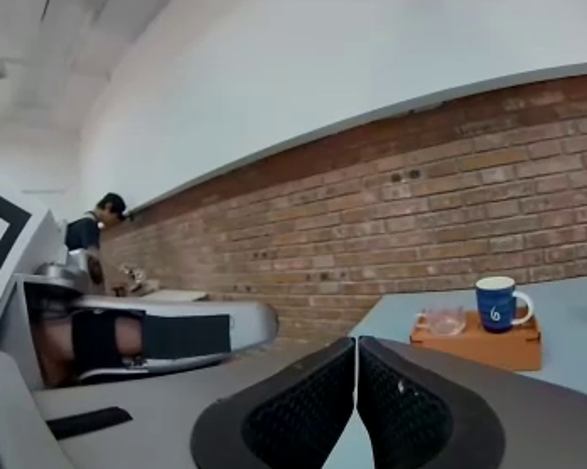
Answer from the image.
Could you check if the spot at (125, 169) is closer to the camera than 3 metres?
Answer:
yes
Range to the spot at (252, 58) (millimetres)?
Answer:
about 1043 millimetres
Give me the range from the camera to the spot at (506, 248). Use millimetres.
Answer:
about 640 millimetres
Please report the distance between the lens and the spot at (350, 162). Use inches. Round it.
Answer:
about 37 inches
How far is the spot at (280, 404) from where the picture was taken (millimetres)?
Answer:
about 73 millimetres
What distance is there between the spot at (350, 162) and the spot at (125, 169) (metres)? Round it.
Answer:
about 2.00 metres
